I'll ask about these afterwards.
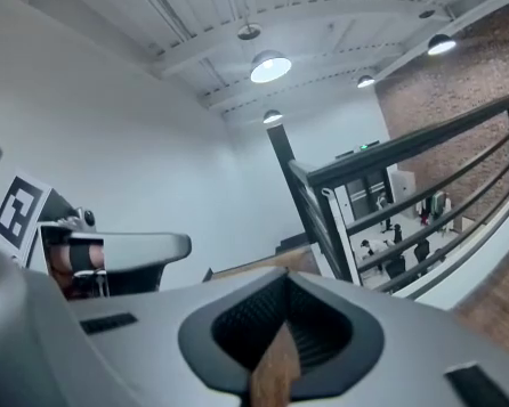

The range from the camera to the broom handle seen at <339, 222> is 0.46 metres.
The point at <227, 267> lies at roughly 2.79 metres from the camera.
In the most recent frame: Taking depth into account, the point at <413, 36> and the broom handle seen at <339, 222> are 6.20 metres apart.
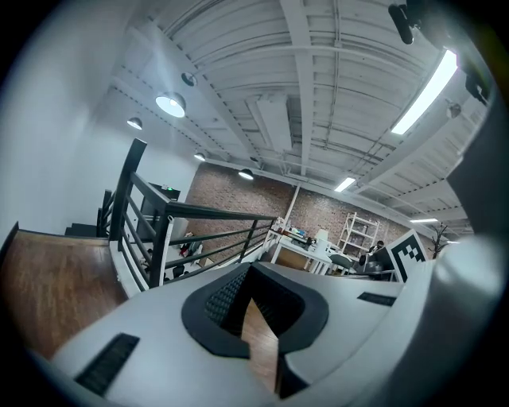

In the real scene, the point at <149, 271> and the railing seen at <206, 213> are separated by 0.51 metres, point to point.
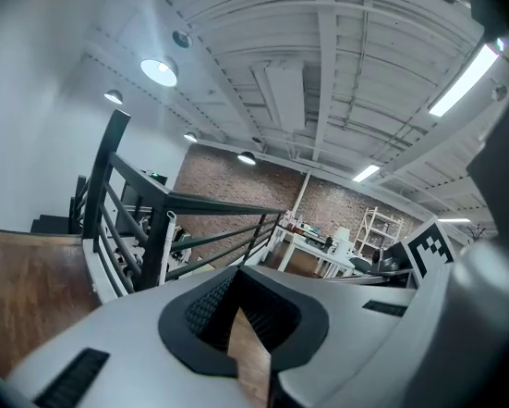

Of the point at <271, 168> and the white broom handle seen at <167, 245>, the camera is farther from the point at <271, 168>.
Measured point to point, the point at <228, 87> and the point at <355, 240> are 5.48 metres apart.
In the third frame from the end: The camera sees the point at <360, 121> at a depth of 5.13 metres.
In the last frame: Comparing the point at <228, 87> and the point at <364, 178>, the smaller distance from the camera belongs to the point at <228, 87>.
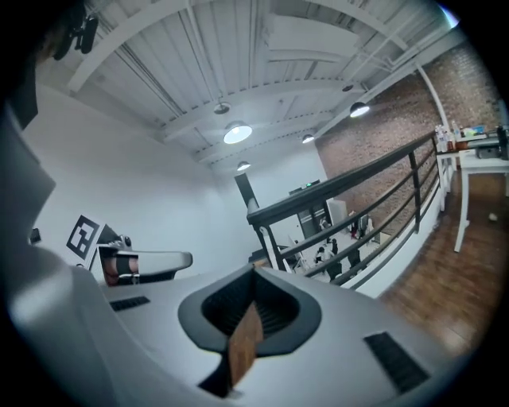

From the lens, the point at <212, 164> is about 5.61 metres away.
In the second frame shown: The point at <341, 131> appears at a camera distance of 1.91 metres.
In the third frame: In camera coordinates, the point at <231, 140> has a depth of 5.87 metres.
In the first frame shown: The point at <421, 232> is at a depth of 0.52 metres.
